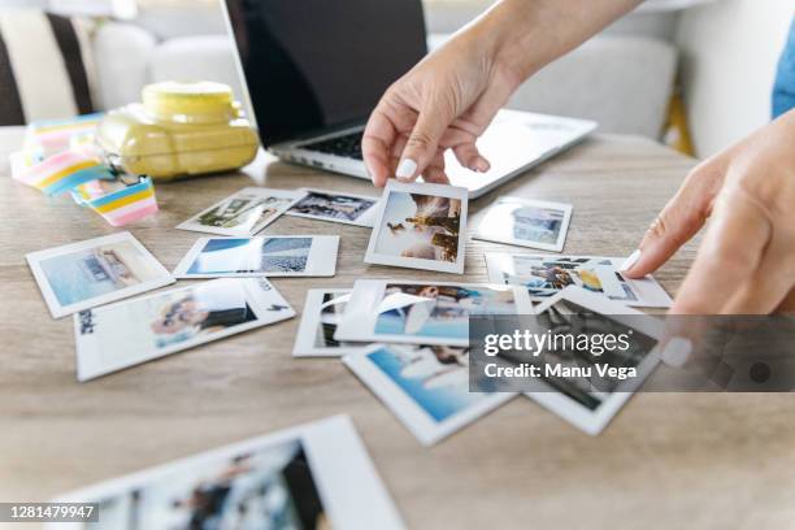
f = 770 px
Let me know the depth of the photo with white border seen at <173, 322>.
0.328 m

Relative to the camera, is the beach photo print seen at <574, 274> farther off than the point at <503, 352>?
yep

ok so the point at <256, 57> and the point at <81, 431>, which one is further away from the camera in this shot
the point at <256, 57>

Guess how far the point at <118, 140> is from the lens.
0.457 m

Give the 3D distance separating the beach photo print seen at <574, 274> and the photo with white border seen at <173, 322>.
0.188 m

